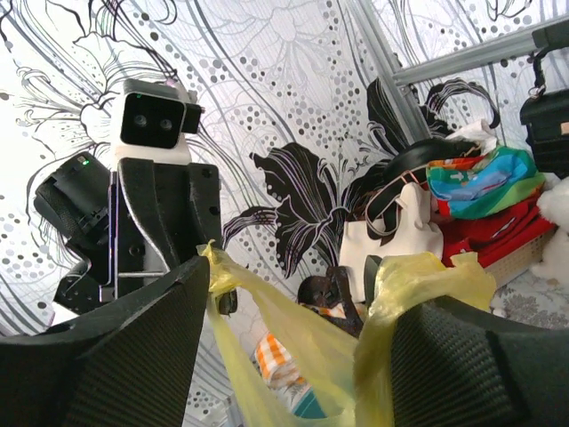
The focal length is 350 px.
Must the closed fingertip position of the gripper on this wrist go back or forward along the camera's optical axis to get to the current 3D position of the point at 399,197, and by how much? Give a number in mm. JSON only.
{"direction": "forward", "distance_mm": 612}

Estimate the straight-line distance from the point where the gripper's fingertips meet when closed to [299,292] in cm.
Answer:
77.8

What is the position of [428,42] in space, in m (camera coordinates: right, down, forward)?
(0.302, -0.374, 0.726)

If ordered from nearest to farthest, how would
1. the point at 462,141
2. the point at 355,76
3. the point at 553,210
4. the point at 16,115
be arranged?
the point at 553,210 < the point at 16,115 < the point at 462,141 < the point at 355,76

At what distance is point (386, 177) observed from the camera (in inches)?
33.42

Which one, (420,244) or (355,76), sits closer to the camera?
(420,244)

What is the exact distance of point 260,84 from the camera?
775 millimetres

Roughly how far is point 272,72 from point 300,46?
0.295ft

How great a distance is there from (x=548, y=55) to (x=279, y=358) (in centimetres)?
74.3

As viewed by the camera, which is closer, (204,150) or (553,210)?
(553,210)

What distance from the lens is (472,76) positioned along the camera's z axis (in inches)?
27.42

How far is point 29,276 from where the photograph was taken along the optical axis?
68.5 cm

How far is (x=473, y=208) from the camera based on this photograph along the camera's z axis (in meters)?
0.68

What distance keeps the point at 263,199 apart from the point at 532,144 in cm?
54.5

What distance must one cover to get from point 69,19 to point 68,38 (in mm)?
34

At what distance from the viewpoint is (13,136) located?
0.63 m

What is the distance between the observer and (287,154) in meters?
0.83

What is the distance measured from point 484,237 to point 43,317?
89.4cm

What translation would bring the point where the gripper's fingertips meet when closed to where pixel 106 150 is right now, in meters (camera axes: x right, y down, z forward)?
(-0.363, -0.155, 0.544)

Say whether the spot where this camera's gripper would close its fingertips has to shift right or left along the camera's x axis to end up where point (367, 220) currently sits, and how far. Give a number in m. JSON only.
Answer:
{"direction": "right", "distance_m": 0.191}

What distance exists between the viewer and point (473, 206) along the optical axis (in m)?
0.68

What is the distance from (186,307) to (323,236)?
32.93 inches

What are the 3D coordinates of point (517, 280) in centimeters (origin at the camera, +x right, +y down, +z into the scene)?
(46.8, 12.5, 68.9)

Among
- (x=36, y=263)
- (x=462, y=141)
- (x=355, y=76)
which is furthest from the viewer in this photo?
(x=355, y=76)

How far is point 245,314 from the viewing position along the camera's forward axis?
0.88 metres

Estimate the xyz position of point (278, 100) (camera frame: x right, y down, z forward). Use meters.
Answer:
(-0.017, -0.272, 0.799)

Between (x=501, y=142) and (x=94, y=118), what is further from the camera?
(x=501, y=142)
